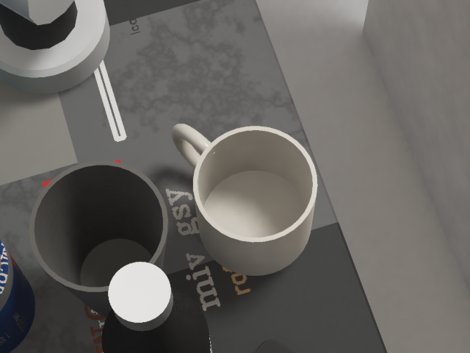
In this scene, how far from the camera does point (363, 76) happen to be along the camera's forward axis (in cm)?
168.7

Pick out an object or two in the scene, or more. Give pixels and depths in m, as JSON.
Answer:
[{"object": "mug", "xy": [250, 196], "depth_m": 0.785}, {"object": "cup", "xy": [98, 227], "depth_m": 0.753}]

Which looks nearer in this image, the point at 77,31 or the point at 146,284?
the point at 146,284

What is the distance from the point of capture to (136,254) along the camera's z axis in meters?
0.77

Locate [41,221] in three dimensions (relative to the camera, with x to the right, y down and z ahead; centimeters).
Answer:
(-12.0, 2.8, 67.9)

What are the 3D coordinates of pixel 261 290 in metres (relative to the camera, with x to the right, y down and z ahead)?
(0.019, 0.079, 0.763)

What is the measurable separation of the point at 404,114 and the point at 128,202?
3.142 feet

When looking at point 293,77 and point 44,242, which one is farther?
point 293,77

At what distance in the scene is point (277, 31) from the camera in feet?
5.64

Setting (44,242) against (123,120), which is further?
(123,120)

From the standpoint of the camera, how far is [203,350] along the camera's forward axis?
23.80 inches

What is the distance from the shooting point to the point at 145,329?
534 mm

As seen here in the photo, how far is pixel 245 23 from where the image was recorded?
84.1 centimetres

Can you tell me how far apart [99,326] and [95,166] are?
132 millimetres

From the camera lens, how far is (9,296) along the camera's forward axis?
0.68m

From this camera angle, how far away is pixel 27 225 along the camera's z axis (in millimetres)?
783

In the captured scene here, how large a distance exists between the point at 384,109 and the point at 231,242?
996mm

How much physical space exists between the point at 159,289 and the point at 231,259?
0.724ft
